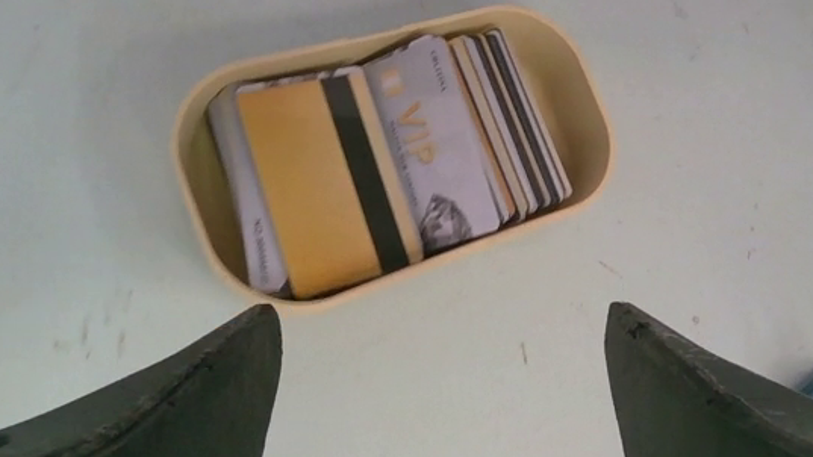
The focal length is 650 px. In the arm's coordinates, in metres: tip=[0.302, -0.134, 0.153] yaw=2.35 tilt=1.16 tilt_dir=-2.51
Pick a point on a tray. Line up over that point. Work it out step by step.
Tray: at (190, 179)
Spot straight below the gripper: (333, 363)
Error right in the picture ~ -0.063 m
Error up in the picture ~ 0.063 m
Picture right, in the arm's axes = (cos(yaw), sin(yaw)) = (cos(2.35), sin(2.35)) = (-0.703, 0.711)
Picture up, in the arm's axes = (-sin(yaw), cos(yaw)) = (-0.711, -0.703)
Move = error right * picture right + error up * picture up = -0.063 * (-0.703, 0.711) + 0.063 * (-0.711, -0.703) = (-0.001, -0.089) m
New position = tip + move = (0.302, -0.134) + (-0.001, -0.089) = (0.301, -0.223) m
Distance to move = sqrt((-0.001)**2 + (-0.089)**2) = 0.089 m
Lined up before moving (within 0.02 m)? 0.089 >= 0.02, so no
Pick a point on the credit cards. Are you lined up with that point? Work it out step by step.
Credit cards: at (364, 164)
Spot straight below the gripper: (333, 363)
Error right in the picture ~ 0.003 m
Error up in the picture ~ 0.079 m
Picture right, in the arm's axes = (cos(yaw), sin(yaw)) = (cos(2.35), sin(2.35)) = (-0.703, 0.711)
Picture up, in the arm's axes = (-sin(yaw), cos(yaw)) = (-0.711, -0.703)
Move = error right * picture right + error up * picture up = 0.003 * (-0.703, 0.711) + 0.079 * (-0.711, -0.703) = (-0.058, -0.053) m
New position = tip + move = (0.302, -0.134) + (-0.058, -0.053) = (0.244, -0.187) m
Distance to move = sqrt((-0.058)**2 + (-0.053)**2) = 0.079 m
Lined up (within 0.02 m)? 0.079 >= 0.02, so no
